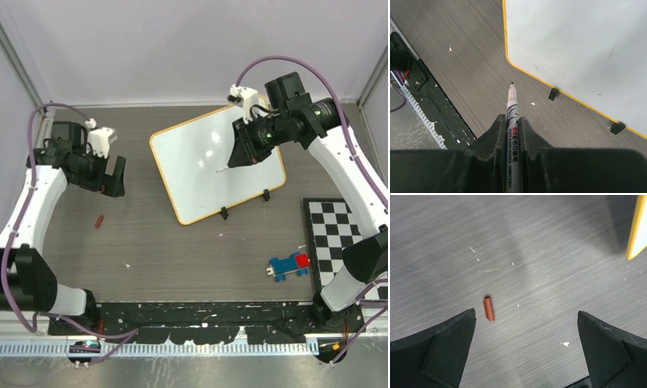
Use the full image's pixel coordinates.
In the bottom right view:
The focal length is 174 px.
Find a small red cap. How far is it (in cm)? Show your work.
Position in the image: (488, 309)
Opposite edges: (486, 295), (491, 321)
Size in pixels = sqrt((491 - 486)^2 + (321 - 295)^2) = 26 px
Real size: about 4.6 cm
Distance from the camera = focal length * real size / size in pixels = 174 * 4.6 / 26 = 30.8 cm
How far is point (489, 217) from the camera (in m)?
0.261
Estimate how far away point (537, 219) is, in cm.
27.1
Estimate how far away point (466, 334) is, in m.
0.128
